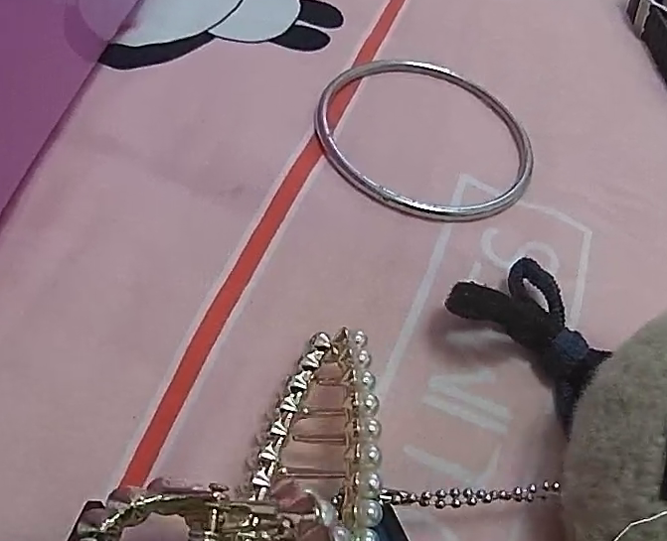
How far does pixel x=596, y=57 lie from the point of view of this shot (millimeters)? approximately 250 mm
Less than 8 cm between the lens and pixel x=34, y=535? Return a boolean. false
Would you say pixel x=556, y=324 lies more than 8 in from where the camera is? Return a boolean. false
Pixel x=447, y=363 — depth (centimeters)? approximately 15.2 cm
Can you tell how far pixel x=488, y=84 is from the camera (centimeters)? approximately 22.0 cm
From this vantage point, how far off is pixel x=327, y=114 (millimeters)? approximately 194 mm
